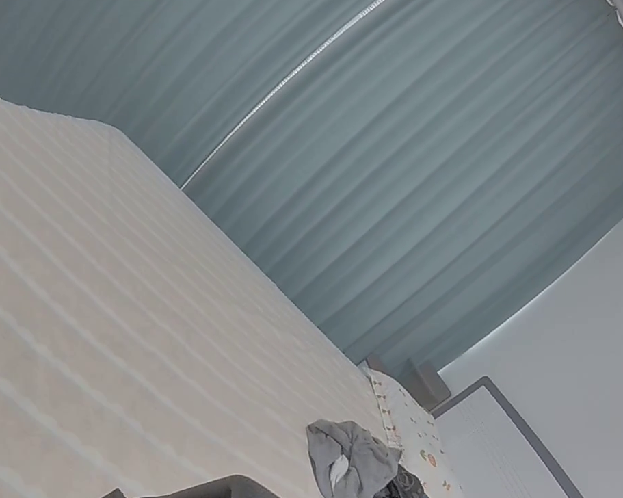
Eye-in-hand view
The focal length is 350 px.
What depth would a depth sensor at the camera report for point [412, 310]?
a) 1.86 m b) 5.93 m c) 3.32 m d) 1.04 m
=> a
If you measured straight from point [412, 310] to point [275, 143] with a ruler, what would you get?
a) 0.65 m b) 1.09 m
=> b
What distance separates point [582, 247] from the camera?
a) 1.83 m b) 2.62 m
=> a
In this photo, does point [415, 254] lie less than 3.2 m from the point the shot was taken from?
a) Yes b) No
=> a
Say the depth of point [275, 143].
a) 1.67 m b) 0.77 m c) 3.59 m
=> a
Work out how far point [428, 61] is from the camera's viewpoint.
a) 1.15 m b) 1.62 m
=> b
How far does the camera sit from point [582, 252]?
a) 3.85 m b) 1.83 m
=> b
